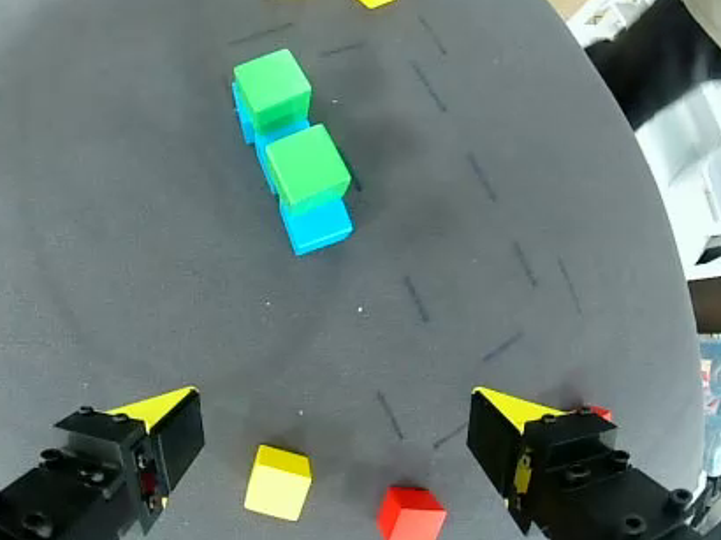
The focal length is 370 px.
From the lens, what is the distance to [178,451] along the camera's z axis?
0.08 m

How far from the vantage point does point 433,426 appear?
21.5 cm

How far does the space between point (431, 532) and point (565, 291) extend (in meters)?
0.19

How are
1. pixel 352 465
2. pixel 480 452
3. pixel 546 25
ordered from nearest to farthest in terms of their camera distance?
1. pixel 480 452
2. pixel 352 465
3. pixel 546 25

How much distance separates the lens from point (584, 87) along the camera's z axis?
10.63 inches

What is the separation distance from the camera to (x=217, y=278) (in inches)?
7.90

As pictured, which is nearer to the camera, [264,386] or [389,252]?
[264,386]

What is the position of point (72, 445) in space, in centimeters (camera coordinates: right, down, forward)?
(-6.1, 3.8, 5.5)

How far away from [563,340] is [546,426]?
0.20 meters

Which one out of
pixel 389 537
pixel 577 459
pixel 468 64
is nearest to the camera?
pixel 577 459

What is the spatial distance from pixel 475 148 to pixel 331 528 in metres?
0.27

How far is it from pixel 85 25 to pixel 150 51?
0.294 feet

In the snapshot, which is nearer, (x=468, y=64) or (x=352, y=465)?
(x=352, y=465)

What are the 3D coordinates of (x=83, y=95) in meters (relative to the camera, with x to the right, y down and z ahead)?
(-0.199, -0.126, 0.191)

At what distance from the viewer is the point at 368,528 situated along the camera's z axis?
0.20 metres

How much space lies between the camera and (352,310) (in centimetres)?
21.3

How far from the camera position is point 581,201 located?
0.829 ft

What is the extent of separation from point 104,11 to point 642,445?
622mm

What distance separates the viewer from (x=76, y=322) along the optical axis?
18.1 centimetres

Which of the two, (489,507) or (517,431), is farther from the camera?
(489,507)

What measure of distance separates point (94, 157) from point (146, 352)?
133 mm

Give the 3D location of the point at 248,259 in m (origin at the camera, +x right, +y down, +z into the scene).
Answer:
(-0.063, -0.006, 0.205)

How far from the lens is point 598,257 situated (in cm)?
25.1
